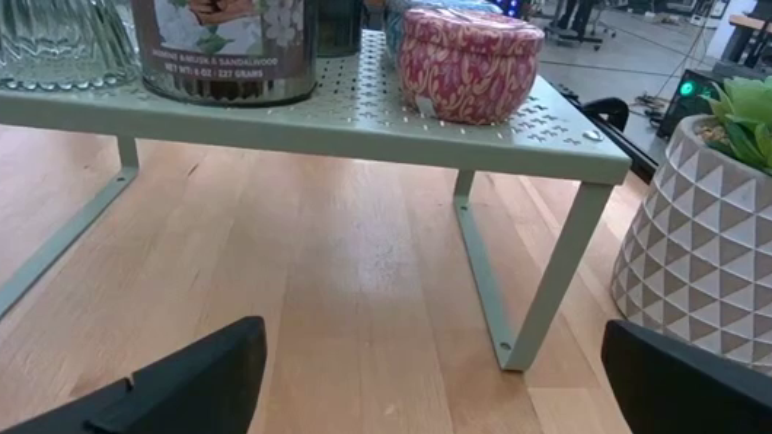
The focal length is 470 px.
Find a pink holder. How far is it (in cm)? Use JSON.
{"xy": [466, 60], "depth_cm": 18.6}
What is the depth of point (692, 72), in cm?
292.4
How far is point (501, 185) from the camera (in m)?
0.48
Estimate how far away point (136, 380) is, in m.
0.07
